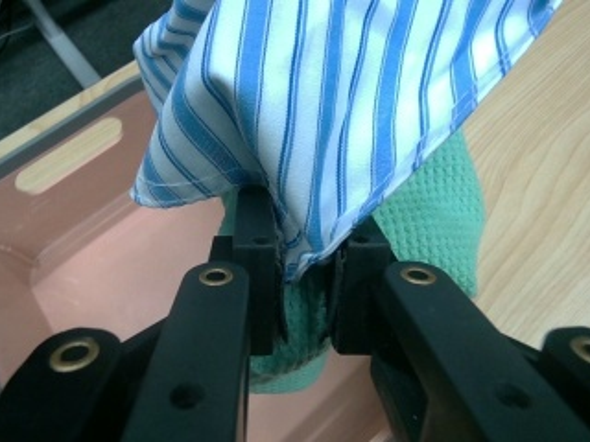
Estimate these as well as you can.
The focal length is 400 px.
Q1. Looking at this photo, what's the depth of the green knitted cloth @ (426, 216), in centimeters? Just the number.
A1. 10.5

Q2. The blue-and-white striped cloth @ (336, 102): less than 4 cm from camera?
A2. No.

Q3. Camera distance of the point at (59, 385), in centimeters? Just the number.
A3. 5.2

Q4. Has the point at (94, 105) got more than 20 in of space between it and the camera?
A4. No.

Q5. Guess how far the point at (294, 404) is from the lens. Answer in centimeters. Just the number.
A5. 24.8

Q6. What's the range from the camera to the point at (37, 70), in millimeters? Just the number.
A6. 1271

